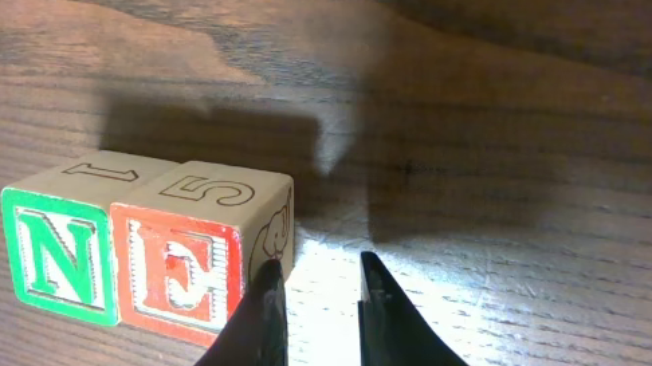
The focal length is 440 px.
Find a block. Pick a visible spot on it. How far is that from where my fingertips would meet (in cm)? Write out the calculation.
Where the fingertips would meet: at (308, 294), depth ≈ 9.5 cm
Block: at (201, 224), depth ≈ 8.4 cm
Forward = object depth - fingertip depth = 8.4 - 9.5 = -1.1 cm
Right of the fingertips ≈ -2.1 cm
Down from the fingertips ≈ -1.7 cm
Total distance = √(forward² + right² + down²) = √((-1.1)² + (-2.1)² + (-1.7)²) = 2.9 cm
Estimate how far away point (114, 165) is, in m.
0.111
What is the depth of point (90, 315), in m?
0.098
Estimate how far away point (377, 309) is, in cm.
7.0
